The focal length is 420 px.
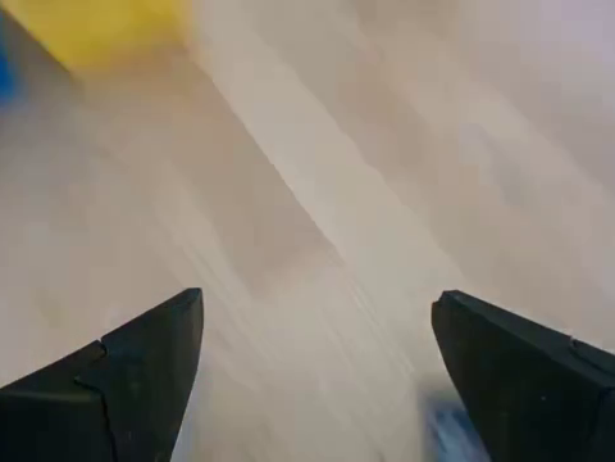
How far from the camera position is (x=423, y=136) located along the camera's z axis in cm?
23.8

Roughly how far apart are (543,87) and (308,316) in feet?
0.645

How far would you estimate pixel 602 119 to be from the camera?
0.244 metres

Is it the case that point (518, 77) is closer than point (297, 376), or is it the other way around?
point (297, 376)

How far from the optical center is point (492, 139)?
0.779 feet

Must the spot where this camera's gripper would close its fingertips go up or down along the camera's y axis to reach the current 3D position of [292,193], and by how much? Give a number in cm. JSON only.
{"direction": "up", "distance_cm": 3.9}

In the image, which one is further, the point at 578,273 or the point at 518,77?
the point at 518,77

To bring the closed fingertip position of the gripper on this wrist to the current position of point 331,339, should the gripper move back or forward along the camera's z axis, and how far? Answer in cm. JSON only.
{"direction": "forward", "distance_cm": 7.7}

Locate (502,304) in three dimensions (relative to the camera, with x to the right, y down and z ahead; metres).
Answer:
(0.088, 0.033, 0.195)

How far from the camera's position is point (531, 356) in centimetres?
7.4

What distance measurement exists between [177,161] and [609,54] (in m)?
0.268

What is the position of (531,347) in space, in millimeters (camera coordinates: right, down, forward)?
(38, 20, 74)

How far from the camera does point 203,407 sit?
0.565ft

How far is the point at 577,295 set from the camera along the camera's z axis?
19.7 centimetres

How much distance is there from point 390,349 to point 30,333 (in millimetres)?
167

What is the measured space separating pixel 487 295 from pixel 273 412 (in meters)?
0.110

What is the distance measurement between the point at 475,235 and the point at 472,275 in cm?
2.2

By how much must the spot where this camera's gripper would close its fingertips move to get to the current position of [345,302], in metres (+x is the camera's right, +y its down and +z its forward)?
(0.015, 0.014, 0.085)

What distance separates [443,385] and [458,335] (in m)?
0.094

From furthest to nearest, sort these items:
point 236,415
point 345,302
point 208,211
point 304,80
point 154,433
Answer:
point 304,80
point 208,211
point 345,302
point 236,415
point 154,433

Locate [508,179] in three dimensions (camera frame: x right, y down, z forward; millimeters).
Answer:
(104, -27, 226)

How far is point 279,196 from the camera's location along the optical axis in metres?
0.220

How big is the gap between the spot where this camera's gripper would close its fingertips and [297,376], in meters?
0.082

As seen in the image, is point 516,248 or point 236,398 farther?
point 516,248

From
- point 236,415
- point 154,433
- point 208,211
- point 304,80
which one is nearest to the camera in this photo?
point 154,433

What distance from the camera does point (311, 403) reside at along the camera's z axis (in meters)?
0.174

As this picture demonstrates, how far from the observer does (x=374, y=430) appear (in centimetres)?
17.0
